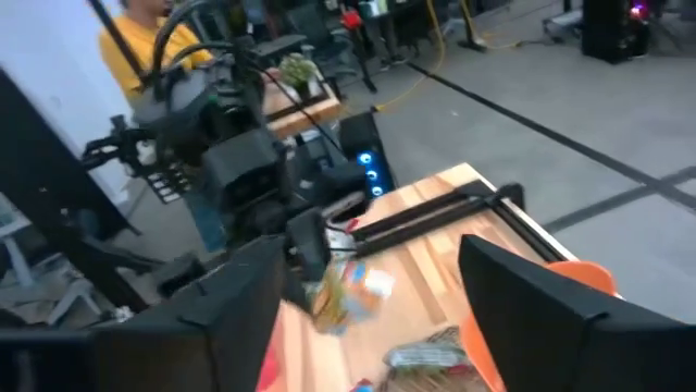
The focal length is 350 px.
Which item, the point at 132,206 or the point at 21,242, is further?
the point at 132,206

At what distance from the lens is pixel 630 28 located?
8.730 ft

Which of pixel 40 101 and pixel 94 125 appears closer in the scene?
pixel 40 101

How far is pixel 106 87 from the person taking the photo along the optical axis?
354.5cm

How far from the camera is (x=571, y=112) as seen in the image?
2.46 m

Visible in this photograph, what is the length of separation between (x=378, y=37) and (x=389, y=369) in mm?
4368

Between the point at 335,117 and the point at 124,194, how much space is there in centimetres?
290.9

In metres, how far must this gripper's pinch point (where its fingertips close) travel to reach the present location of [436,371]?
0.43

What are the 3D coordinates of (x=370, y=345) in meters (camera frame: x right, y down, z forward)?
(0.037, 0.234, 0.549)

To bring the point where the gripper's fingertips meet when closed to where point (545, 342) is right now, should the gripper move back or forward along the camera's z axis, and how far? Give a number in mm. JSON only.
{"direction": "back", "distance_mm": 40}

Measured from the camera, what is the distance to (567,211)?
68.65 inches

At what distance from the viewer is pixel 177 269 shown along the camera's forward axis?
0.24 metres

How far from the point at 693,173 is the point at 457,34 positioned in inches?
149.15

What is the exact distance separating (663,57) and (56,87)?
4909 mm

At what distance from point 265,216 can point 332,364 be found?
36.7 cm

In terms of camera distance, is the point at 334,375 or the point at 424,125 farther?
the point at 424,125

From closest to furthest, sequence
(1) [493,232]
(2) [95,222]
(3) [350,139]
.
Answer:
(1) [493,232] < (3) [350,139] < (2) [95,222]

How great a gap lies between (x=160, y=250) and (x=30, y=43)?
2089 millimetres

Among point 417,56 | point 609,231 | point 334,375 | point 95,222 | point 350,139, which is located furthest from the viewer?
point 417,56

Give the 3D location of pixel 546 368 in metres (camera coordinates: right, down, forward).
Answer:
(0.040, 0.034, 0.069)

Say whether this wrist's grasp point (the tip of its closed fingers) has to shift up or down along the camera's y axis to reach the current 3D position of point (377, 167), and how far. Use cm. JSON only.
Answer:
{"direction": "up", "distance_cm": 17.7}

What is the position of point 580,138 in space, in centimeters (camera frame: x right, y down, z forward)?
(145.4, -34.6, 218.5)

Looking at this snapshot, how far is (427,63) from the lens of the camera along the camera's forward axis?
4451 millimetres

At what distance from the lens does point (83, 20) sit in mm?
3448

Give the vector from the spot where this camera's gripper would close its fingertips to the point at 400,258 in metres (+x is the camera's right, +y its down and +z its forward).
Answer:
(0.093, 0.104, 0.571)

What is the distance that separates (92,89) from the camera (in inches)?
133.14

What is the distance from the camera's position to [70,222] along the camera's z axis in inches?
22.77
